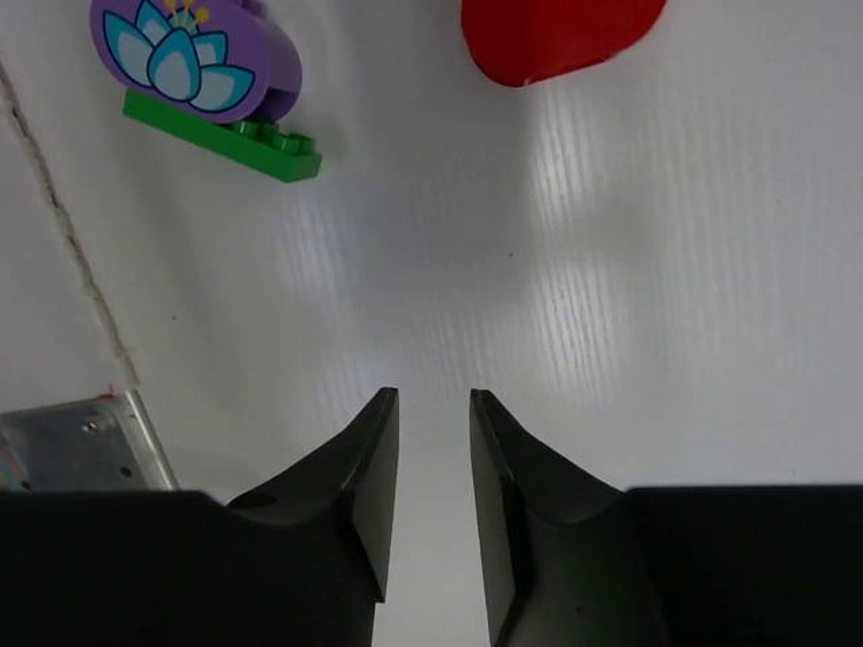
fingertips to the purple lego at pixel (x=217, y=61) along approach axis = 10cm
the purple lego at pixel (x=217, y=61) side relative to gripper (left/right) = left
